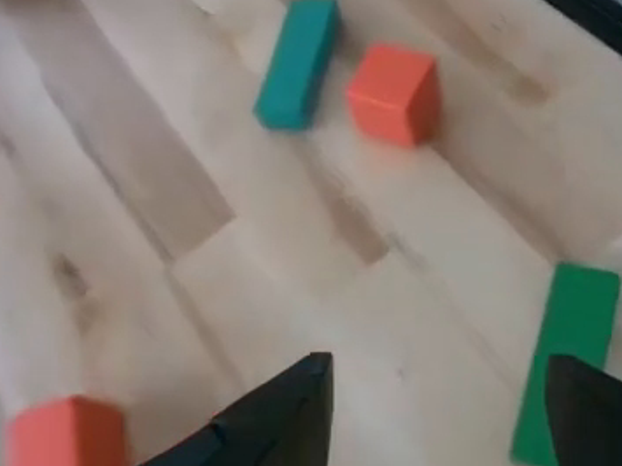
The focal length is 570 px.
Input: In the real world, how wide is the orange block @ 396,84? Roughly is fine.
Output: 4 cm or so.
Input: Where along the depth axis is the long green block @ 311,27, counting from the camera? Roughly is fine.
Output: About 28 cm.
